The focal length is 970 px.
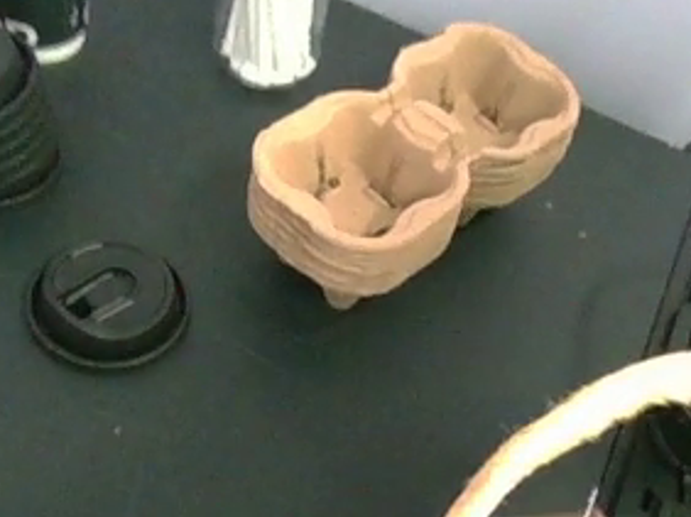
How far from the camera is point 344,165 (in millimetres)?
573

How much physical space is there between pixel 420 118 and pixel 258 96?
15.5 centimetres

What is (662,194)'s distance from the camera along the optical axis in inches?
27.01

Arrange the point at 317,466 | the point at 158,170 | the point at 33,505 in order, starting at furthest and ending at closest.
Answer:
the point at 158,170, the point at 317,466, the point at 33,505

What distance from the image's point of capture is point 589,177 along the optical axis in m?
0.68

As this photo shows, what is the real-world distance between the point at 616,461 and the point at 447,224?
0.17 metres

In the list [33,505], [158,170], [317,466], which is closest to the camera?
[33,505]

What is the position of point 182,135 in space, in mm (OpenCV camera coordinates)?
(-105, -77, 643)

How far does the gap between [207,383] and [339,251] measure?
10.4cm

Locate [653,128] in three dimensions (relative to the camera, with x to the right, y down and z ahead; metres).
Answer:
(0.250, -0.103, 0.790)

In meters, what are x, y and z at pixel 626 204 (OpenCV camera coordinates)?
(0.196, -0.036, 0.674)

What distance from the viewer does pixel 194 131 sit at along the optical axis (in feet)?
2.13

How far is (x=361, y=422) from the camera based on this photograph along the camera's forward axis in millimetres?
526

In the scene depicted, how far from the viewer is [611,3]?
73.7 centimetres

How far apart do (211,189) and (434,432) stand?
0.21 metres

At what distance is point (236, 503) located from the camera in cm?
48.2

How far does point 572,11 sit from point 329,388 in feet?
1.26

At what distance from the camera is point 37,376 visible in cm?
51.1

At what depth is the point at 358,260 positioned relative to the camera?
51.0 cm

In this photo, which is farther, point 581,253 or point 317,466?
point 581,253

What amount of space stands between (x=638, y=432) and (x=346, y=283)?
18.8cm
